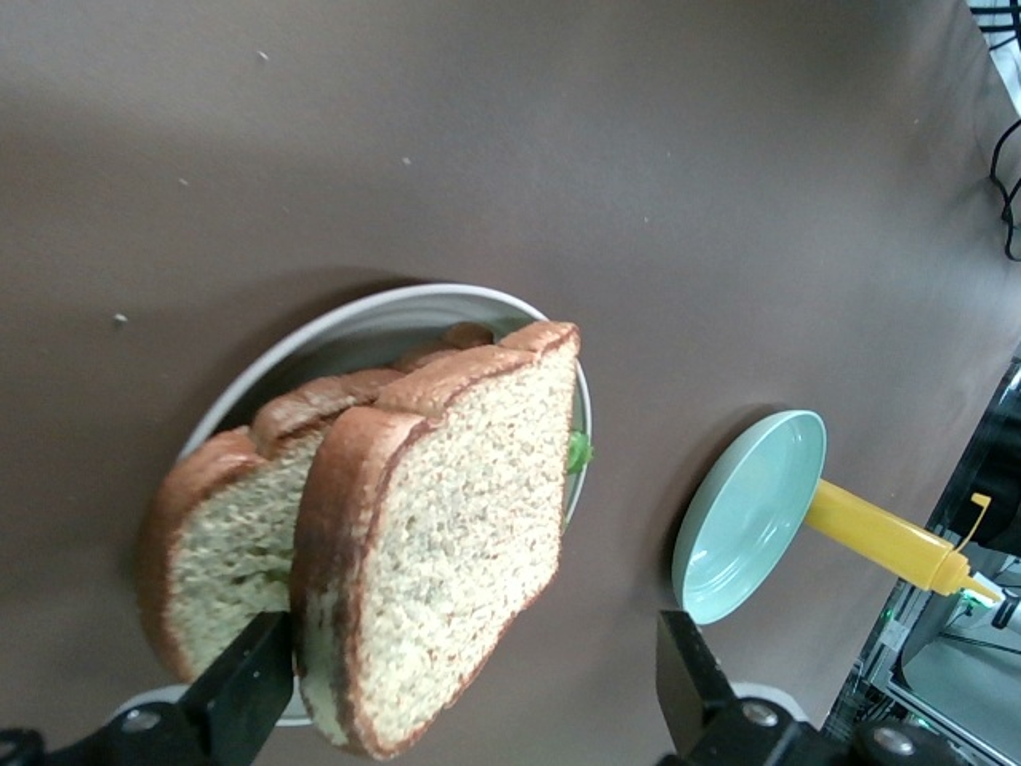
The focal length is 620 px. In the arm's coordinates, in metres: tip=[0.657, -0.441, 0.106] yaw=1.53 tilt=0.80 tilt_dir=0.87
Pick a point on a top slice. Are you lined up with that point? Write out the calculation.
Top slice: at (457, 527)
Where the gripper would land, going straight down: (445, 589)
Gap right in the image ≈ 0.008 m
Gap up in the image ≈ 0.014 m
Image right, in the arm's axes = (cos(yaw), sin(yaw)) = (cos(1.53), sin(1.53)) = (0.041, 0.999)
Image up, in the arm's axes = (-sin(yaw), cos(yaw)) = (-0.999, 0.041)
Move = gap right · image right + gap up · image up = 0.008 · (0.041, 0.999) + 0.014 · (-0.999, 0.041) = (-0.014, 0.009) m
New position = tip + move = (0.657, -0.441) + (-0.014, 0.009) = (0.643, -0.432) m
Distance to move = √((-0.014)² + 0.009²) = 0.017 m
Lined up (within 0.02 m)? 0.017 < 0.02, so yes
